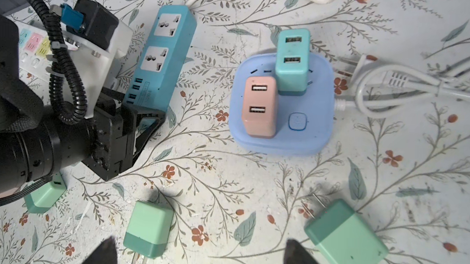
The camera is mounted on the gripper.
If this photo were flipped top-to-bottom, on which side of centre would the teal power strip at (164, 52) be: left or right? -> left
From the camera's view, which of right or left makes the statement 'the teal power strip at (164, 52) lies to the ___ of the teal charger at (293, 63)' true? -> left
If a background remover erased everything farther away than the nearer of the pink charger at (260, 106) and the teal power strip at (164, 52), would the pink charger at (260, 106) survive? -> yes
